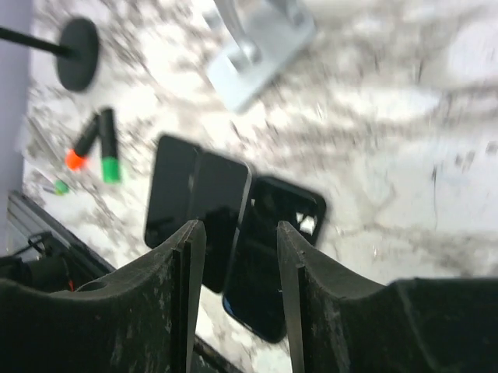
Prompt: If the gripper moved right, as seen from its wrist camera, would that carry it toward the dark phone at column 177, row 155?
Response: no

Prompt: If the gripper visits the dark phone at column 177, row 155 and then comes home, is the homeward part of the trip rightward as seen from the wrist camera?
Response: yes

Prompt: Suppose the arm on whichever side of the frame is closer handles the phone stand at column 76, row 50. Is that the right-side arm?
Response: no

